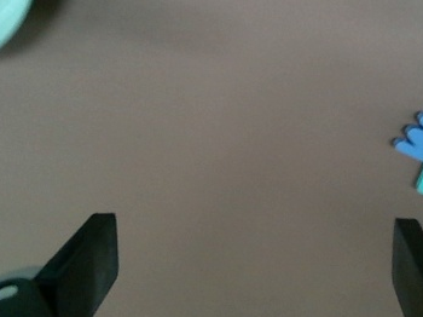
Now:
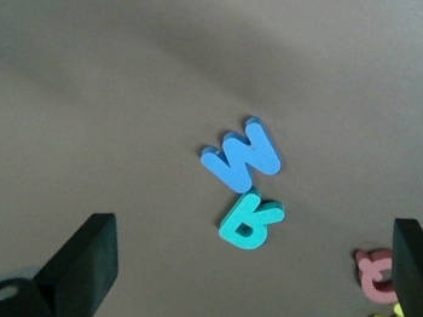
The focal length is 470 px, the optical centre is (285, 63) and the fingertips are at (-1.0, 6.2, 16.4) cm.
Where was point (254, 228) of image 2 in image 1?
out of view
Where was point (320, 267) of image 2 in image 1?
out of view
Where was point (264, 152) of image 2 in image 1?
out of view
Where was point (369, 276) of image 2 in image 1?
out of view
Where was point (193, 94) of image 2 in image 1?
[379, 109]
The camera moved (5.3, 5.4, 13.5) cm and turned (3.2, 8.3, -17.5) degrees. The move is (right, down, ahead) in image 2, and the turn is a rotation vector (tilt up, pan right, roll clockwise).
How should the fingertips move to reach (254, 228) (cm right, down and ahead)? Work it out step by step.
Match in image 1: out of view, so can't triangulate
Depth ≈ 26.3 cm
Right of the camera = (x - centre x) × depth / focal length = (254 - 285) × 26.3 / 470 = -1.7 cm
Down from the camera = (y - centre y) × depth / focal length = (228 - 63) × 26.3 / 470 = 9.2 cm
Offset = (right, down, depth) - fingertips = (-1.7, 9.2, 26.3) - (-1.0, 6.2, 16.4) = (-0.7, 3.0, 9.9) cm
If I closed now, would that point be between the fingertips? no
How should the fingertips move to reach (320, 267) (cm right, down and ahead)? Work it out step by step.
Match in image 1: out of view, so can't triangulate
Depth ≈ 28.1 cm
Right of the camera = (x - centre x) × depth / focal length = (320 - 285) × 28.1 / 470 = 2.1 cm
Down from the camera = (y - centre y) × depth / focal length = (267 - 63) × 28.1 / 470 = 12.2 cm
Offset = (right, down, depth) - fingertips = (2.1, 12.2, 28.1) - (-1.0, 6.2, 16.4) = (3.1, 6.0, 11.7) cm
If I closed now, would that point be between the fingertips? no
